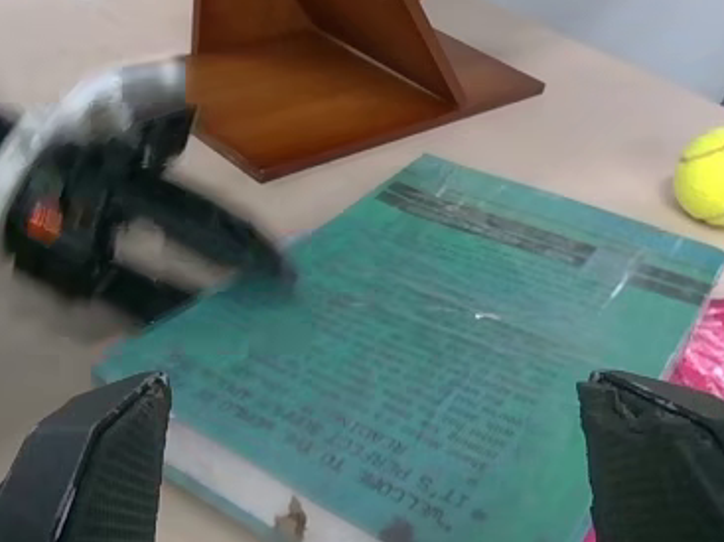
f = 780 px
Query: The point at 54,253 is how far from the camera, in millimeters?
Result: 289 mm from the camera.
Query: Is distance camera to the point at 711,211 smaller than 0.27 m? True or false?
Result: false
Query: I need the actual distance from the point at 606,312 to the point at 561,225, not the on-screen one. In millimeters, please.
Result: Around 70 mm.
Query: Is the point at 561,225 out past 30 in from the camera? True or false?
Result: false
